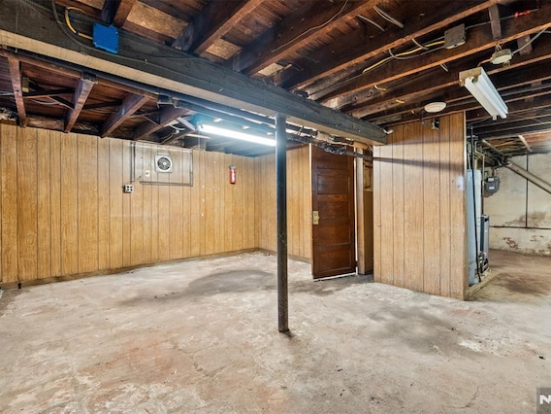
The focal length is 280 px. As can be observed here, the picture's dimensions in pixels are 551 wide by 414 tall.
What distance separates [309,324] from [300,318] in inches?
6.7

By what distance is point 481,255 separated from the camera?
4.10 meters

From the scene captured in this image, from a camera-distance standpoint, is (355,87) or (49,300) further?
(49,300)

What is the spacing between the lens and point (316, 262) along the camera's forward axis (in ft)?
14.2

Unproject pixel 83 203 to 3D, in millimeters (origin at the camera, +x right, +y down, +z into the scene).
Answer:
(-3123, -56, 4693)

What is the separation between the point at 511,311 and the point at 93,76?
4.45 meters

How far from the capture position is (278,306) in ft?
8.77

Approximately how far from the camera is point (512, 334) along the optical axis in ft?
7.94

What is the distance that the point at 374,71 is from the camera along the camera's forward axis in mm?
2523

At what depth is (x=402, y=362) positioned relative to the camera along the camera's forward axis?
6.72ft

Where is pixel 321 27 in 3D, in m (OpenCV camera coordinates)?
(0.30, -1.15, 1.76)

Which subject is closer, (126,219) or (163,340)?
(163,340)

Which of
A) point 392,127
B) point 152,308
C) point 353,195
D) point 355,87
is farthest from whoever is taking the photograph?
point 353,195

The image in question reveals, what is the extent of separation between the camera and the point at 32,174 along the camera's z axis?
4.29 metres

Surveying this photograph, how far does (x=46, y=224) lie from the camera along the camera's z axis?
4381mm

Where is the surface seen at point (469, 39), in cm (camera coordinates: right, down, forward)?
(141, -122, 195)

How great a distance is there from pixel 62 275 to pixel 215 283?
244cm

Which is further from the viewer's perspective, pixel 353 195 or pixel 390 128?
pixel 353 195

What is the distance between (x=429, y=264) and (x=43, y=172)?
18.9 ft

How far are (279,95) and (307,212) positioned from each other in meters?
3.34

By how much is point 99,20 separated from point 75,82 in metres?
1.53

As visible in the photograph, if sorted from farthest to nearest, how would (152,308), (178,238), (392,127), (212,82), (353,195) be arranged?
(178,238)
(353,195)
(392,127)
(152,308)
(212,82)

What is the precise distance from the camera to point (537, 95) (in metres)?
2.91
